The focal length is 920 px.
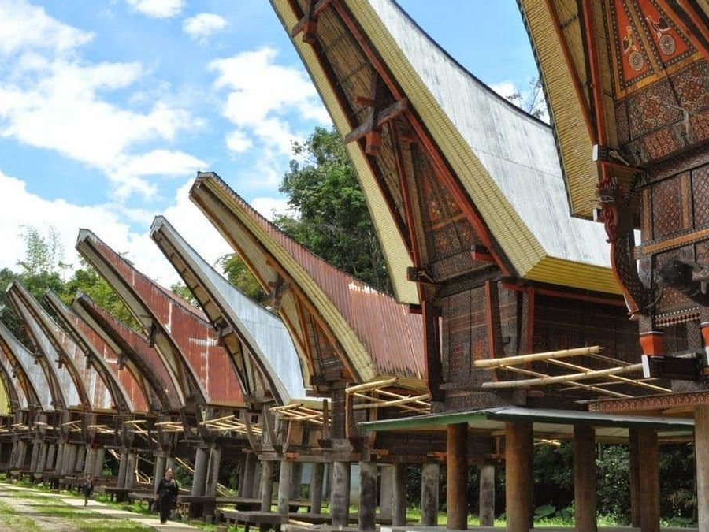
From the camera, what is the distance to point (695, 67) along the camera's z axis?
337 inches

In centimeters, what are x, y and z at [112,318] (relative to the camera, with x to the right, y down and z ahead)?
(-743, 159, 2833)

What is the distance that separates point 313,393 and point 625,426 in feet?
26.1

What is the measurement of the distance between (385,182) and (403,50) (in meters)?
2.42

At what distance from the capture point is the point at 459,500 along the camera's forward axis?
1321 centimetres

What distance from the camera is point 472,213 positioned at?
1261 centimetres

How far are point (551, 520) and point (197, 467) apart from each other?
1066 cm

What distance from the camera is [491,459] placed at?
18034 mm

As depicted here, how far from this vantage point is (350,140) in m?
14.1

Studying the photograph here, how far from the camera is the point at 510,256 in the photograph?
1212 cm

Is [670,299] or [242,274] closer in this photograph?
[670,299]

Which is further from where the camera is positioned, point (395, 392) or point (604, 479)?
point (604, 479)

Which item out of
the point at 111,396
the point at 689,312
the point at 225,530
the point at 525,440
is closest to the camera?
the point at 689,312

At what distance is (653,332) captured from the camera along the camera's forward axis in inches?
345

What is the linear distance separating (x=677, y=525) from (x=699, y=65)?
1625cm

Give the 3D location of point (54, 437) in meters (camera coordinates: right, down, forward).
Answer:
(-13.68, 7.80, 42.22)

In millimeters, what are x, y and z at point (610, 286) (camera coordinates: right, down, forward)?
(3564, 285, 12668)

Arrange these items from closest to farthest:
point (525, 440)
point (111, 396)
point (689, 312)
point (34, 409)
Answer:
point (689, 312)
point (525, 440)
point (111, 396)
point (34, 409)

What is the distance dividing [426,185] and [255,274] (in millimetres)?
5429

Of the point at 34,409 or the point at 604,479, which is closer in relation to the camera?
the point at 604,479

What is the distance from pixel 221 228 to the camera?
17331 millimetres

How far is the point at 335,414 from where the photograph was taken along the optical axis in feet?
59.7

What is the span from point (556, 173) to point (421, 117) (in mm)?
2312
